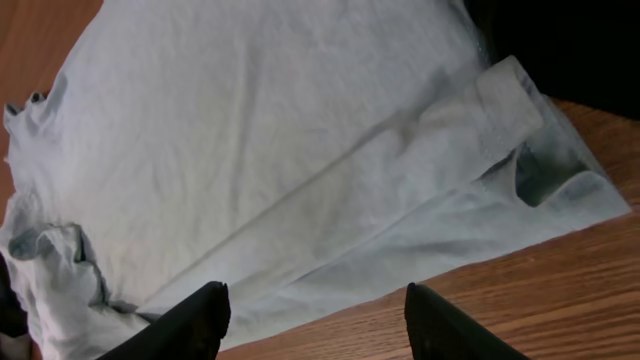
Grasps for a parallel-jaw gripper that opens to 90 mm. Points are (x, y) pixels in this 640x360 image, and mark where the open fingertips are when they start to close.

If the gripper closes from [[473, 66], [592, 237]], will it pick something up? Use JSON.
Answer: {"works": true}

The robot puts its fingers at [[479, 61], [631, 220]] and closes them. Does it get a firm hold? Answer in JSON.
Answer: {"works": true}

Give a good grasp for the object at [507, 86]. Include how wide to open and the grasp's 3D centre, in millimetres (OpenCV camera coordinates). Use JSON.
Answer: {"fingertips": [[432, 92], [557, 246]], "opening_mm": 90, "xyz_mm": [82, -6, 151]}

